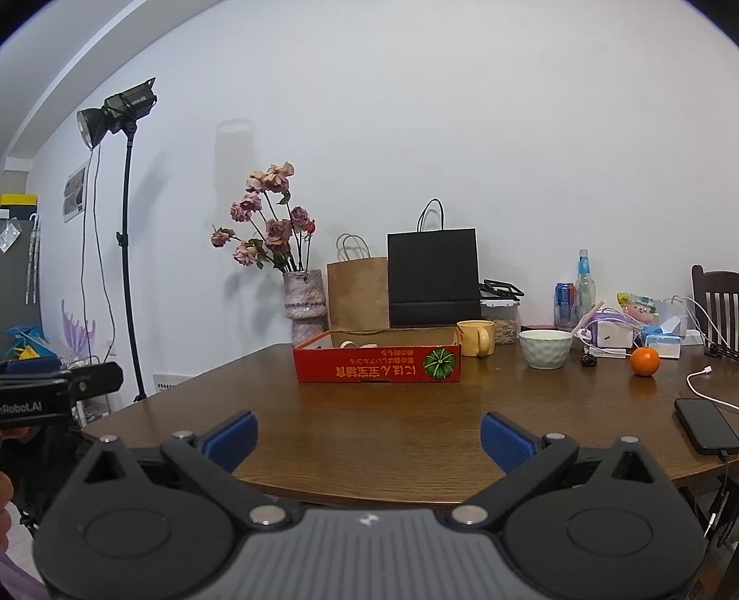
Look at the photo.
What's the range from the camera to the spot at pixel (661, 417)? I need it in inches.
about 13.8 inches
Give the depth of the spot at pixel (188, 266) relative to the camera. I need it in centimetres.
about 130.4 centimetres
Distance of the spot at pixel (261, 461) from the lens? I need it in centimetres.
about 38.3 centimetres
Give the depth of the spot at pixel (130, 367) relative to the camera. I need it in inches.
about 59.7 inches
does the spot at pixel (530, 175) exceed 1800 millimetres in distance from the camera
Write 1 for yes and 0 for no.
0
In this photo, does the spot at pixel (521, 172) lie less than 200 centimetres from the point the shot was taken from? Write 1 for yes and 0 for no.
1
